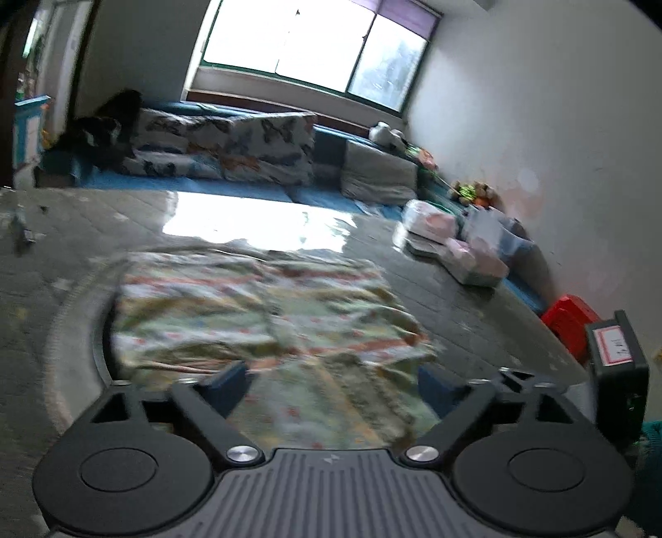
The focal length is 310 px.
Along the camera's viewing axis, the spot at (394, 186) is 2.122 meters out.
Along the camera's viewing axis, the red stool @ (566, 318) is 1.205 meters out.
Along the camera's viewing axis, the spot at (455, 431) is 0.068 meters out.
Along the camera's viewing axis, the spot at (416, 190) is 2.254 meters out.
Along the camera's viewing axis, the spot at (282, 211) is 0.552 meters out.
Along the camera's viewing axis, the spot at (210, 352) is 0.243 meters out.
